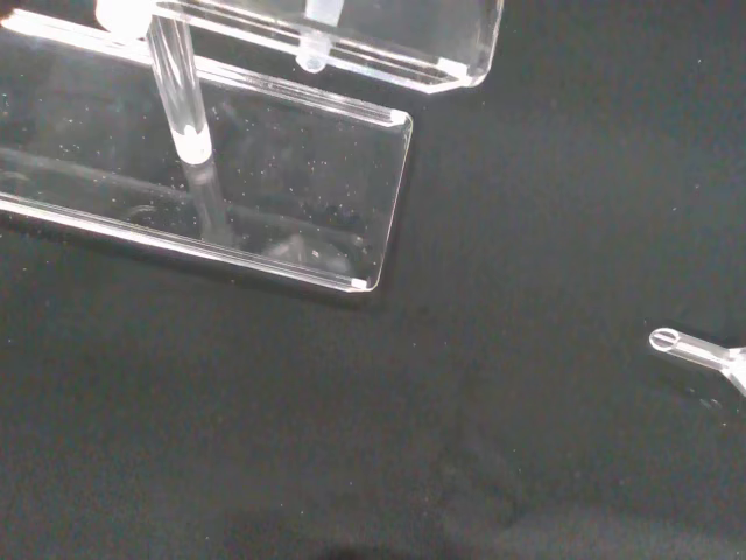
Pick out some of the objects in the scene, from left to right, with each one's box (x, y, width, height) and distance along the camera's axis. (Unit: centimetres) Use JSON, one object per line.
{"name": "clear plastic tray", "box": [0, 10, 411, 282], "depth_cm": 34.8}
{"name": "clear plastic tube", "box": [147, 16, 65, 150], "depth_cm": 24.9}
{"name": "clear plastic tray", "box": [156, 0, 346, 93], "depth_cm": 17.6}
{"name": "clear plastic tube", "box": [649, 328, 97, 68], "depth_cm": 35.3}

